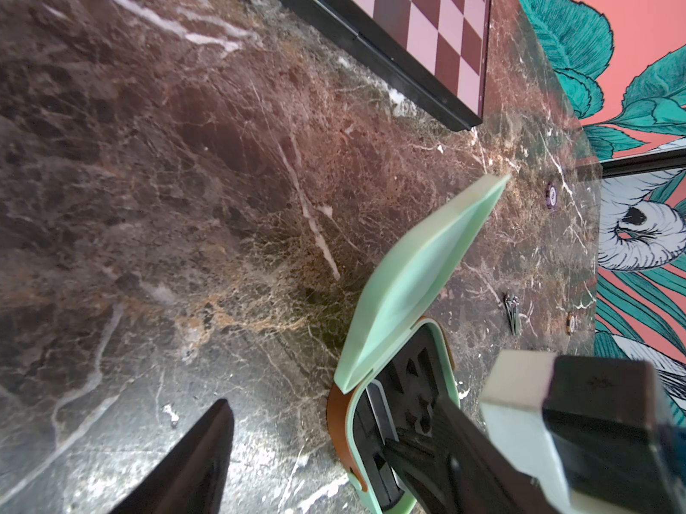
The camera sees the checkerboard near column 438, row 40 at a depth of 8.1in.
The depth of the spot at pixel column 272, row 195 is 6.1in.
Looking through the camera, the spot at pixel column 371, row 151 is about 8.1in away.
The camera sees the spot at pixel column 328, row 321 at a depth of 7.2in.
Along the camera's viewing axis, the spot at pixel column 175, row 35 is 4.9in out.
